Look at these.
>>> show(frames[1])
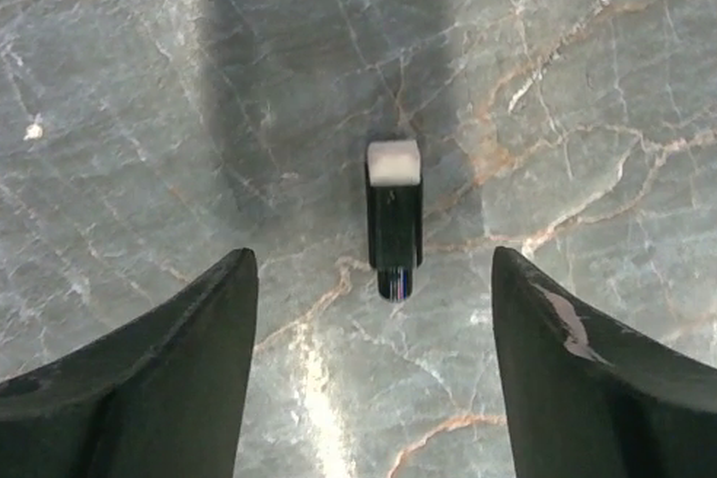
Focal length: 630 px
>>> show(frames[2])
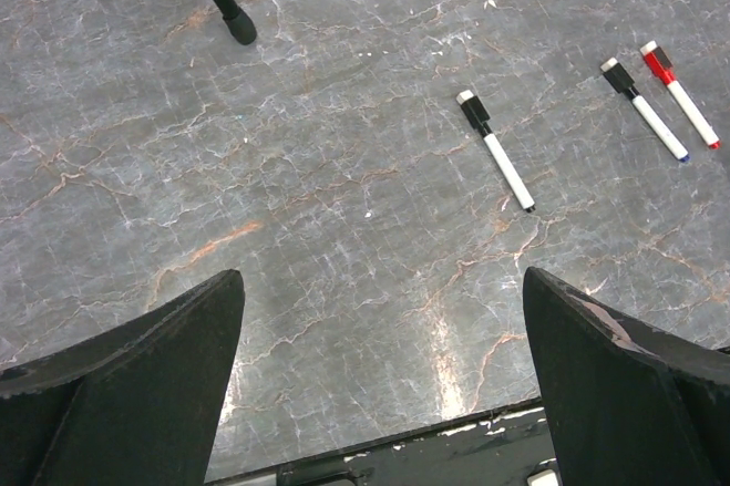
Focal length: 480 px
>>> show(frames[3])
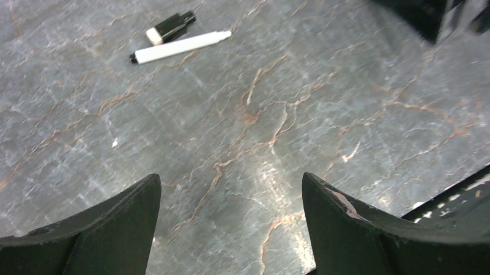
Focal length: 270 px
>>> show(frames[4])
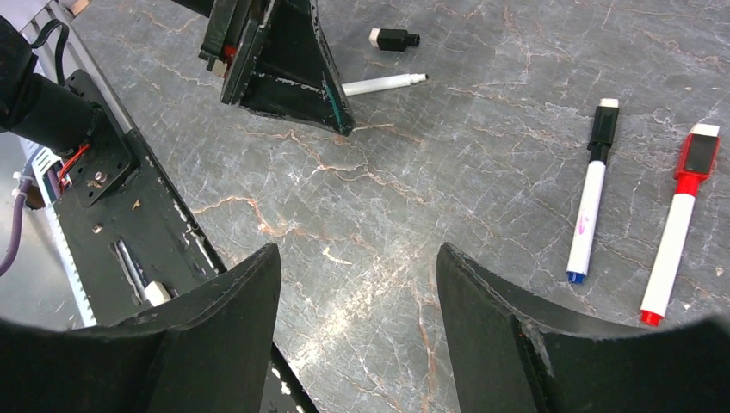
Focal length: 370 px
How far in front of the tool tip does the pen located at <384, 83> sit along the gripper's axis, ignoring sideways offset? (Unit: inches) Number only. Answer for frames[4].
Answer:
7
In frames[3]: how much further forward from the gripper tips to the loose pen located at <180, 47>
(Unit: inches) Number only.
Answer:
4
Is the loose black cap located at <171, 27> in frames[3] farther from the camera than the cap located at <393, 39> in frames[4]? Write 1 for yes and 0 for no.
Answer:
0
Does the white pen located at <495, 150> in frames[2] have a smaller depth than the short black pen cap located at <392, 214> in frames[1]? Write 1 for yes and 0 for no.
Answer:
0
